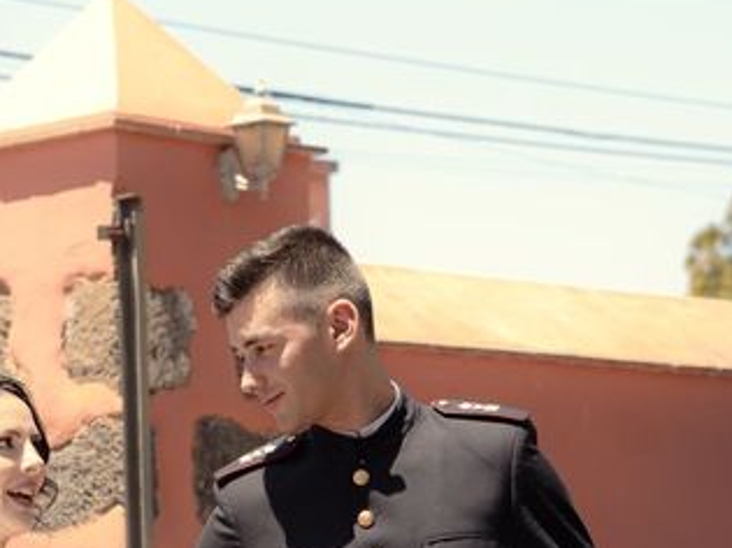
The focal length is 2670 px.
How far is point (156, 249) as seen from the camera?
9.10 meters

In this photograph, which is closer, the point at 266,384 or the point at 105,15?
the point at 266,384

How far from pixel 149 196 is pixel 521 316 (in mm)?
3367

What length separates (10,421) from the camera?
541cm

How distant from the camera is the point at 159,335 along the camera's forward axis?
29.8 ft

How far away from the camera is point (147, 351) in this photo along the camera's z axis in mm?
8910

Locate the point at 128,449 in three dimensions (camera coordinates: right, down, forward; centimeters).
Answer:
(-78, 58, 882)

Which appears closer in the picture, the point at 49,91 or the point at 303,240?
the point at 303,240

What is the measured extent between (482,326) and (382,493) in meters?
6.68

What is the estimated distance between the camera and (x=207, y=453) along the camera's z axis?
9.20 m

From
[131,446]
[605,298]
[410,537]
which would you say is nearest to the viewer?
[410,537]

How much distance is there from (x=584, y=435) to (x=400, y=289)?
3.45 feet

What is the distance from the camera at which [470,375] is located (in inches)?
442

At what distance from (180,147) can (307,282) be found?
438 cm

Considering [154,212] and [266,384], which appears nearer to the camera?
[266,384]

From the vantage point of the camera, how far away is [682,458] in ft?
40.6

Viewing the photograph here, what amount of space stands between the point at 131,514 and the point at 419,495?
397 centimetres

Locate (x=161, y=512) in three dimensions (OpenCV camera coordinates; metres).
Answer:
(-0.69, 0.80, 8.97)

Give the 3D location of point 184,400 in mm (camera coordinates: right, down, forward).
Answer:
(-618, 432, 9124)

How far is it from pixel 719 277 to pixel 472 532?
36203 mm

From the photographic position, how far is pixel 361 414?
5.05 meters

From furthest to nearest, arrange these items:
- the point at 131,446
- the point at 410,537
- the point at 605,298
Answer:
the point at 605,298, the point at 131,446, the point at 410,537

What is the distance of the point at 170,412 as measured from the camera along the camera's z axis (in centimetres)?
907
